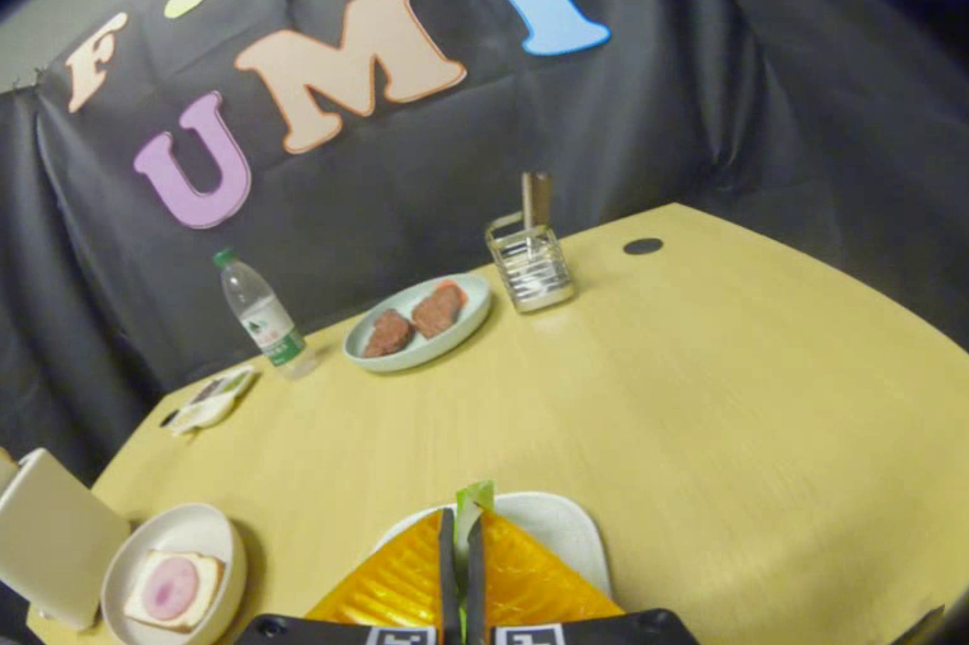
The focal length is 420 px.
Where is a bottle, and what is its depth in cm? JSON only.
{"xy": [262, 311], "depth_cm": 55.1}
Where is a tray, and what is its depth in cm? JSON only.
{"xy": [561, 525], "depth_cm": 22.2}
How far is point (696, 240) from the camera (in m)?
0.503
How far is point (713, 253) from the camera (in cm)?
45.0
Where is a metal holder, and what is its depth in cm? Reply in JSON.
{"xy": [531, 260], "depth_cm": 47.3}
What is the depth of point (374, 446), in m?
0.388
